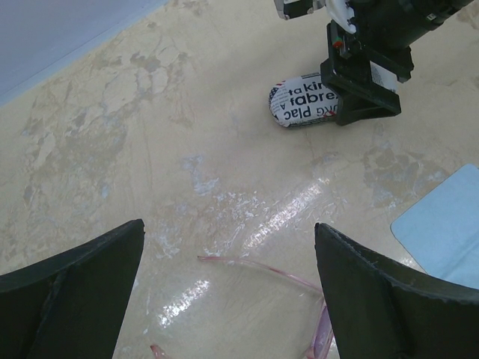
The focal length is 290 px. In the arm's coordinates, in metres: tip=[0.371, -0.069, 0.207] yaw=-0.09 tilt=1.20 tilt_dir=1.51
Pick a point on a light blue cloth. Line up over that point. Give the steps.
Light blue cloth: pixel (438, 229)
Where the gripper would land: (247, 263)
Offset right in the picture ≈ 0.221 m
Offset up in the picture ≈ 0.035 m
Picture right, in the arm's axes = (cos(yaw), sin(yaw)) = (cos(-0.09), sin(-0.09)) = (0.996, -0.090)
Picture up, in the arm's axes = (-sin(yaw), cos(yaw)) = (0.090, 0.996)
Move = offset right × picture right + offset up × picture up = 0.221 × (0.996, -0.090) + 0.035 × (0.090, 0.996) = (0.223, 0.015) m
New position = tip + move = (0.371, -0.069) + (0.223, 0.015) = (0.594, -0.054) m
Distance to move = √(0.223² + 0.015²) = 0.224 m
Lined up before the move (within 0.02 m)? 0.224 ≥ 0.02, so no
